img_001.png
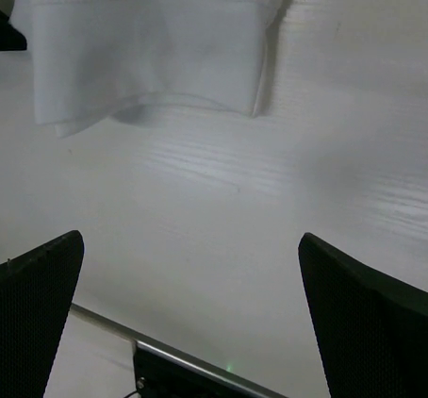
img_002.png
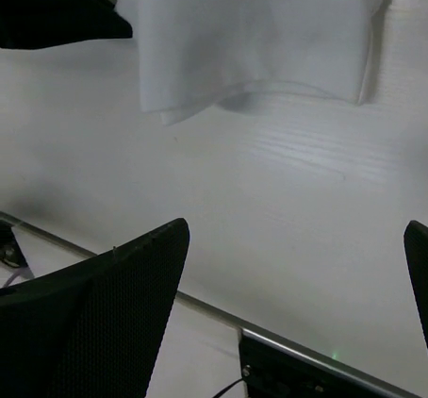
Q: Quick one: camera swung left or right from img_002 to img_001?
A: Right.
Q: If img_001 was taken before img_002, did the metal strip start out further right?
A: No.
